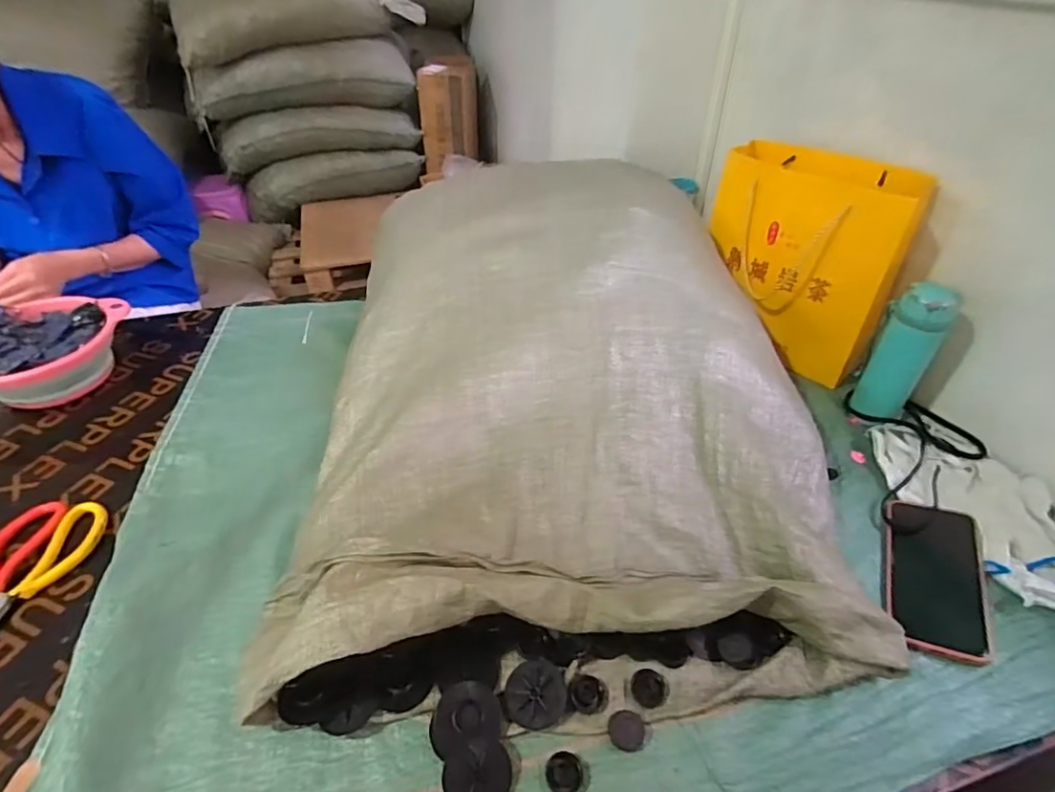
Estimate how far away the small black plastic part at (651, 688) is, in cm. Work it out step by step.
Opposite edges: (648, 668), (648, 709)
Real size ≈ 3.4 cm
Size in the image = 709 - 668 = 41 px
Focal length ≈ 540 px
Distance = focal length × real size / size in the image = 540 × 3.4 / 41 = 44.8 cm
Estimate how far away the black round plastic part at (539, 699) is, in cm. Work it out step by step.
Opposite edges: (535, 659), (535, 731)
Real size ≈ 5.9 cm
Size in the image = 731 - 659 = 72 px
Distance = focal length × real size / size in the image = 540 × 5.9 / 72 = 44.2 cm
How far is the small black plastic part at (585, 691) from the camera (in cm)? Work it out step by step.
Opposite edges: (587, 674), (587, 714)
Real size ≈ 3.4 cm
Size in the image = 714 - 674 = 40 px
Distance = focal length × real size / size in the image = 540 × 3.4 / 40 = 45.9 cm
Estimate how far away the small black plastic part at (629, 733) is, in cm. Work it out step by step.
Opposite edges: (626, 709), (627, 752)
Real size ≈ 3.4 cm
Size in the image = √((627 - 626)² + (752 - 709)²) = 43 px
Distance = focal length × real size / size in the image = 540 × 3.4 / 43 = 42.7 cm
